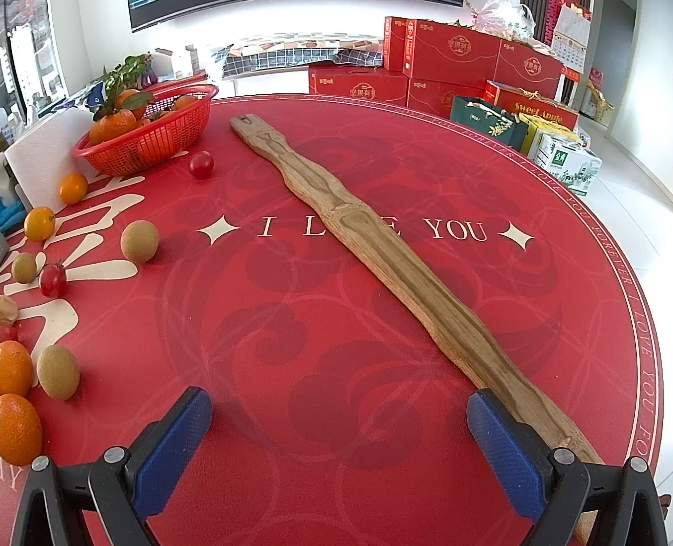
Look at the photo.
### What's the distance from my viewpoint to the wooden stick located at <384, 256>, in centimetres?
Depth: 14.9 cm.

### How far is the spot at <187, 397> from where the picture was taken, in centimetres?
Estimated at 9.1 cm.

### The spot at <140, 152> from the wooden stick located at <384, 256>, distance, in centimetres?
Around 23.5 cm.

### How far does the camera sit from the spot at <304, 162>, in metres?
Maybe 0.216 m.

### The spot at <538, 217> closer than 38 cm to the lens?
yes

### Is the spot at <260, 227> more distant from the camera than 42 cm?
no

